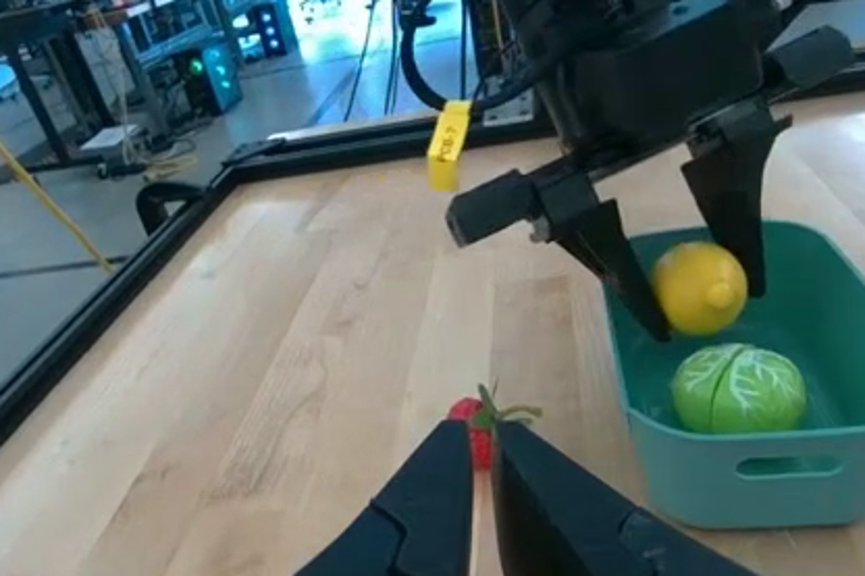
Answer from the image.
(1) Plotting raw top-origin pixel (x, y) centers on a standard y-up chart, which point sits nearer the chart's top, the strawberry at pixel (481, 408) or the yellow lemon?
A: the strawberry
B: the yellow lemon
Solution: A
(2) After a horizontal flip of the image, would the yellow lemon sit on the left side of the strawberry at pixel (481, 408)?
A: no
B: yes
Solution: B
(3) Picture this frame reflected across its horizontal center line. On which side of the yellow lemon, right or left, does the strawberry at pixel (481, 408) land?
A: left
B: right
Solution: A
